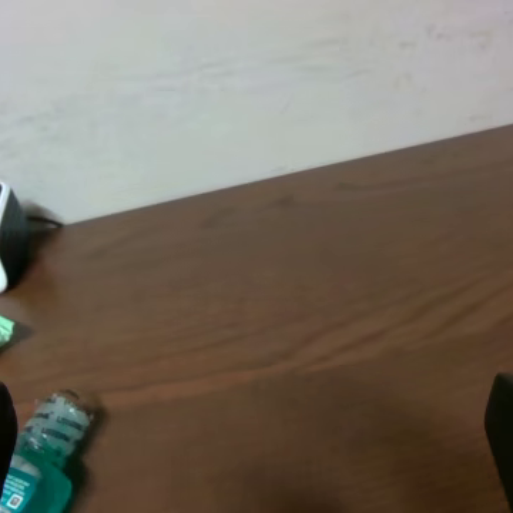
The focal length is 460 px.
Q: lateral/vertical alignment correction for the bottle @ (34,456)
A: Just 0.121 metres left and 0.144 metres down.
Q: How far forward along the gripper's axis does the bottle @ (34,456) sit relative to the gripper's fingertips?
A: 0.119 metres forward.
